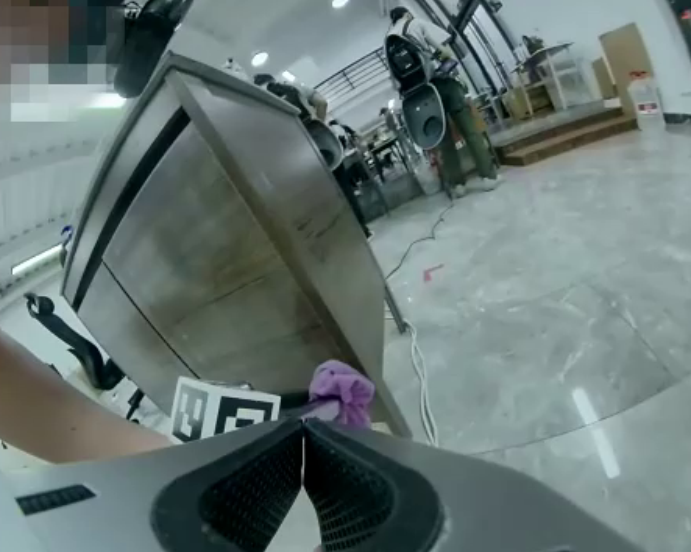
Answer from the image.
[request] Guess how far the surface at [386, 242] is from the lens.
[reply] I'd say 173.5 centimeters.
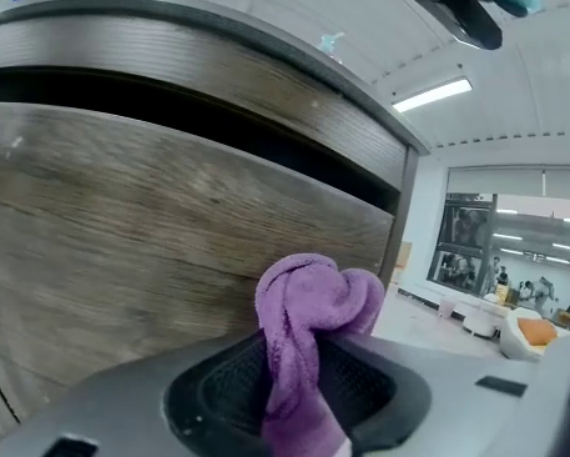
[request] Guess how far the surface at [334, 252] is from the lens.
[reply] I'd say 13.8 centimeters.
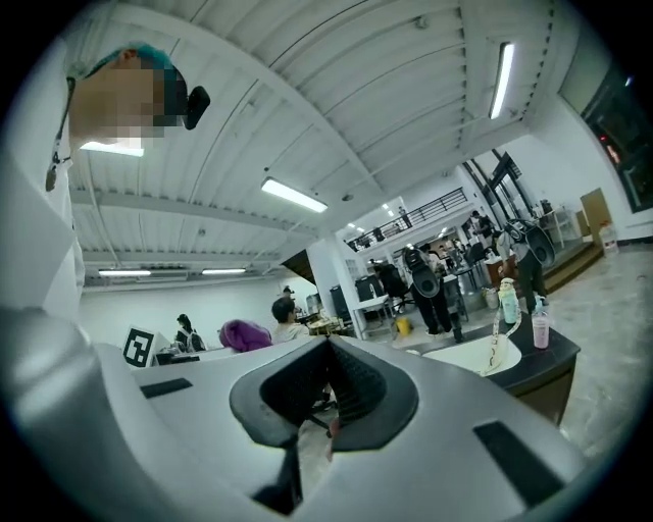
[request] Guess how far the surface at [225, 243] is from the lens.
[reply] I'd say 299.6 centimeters.
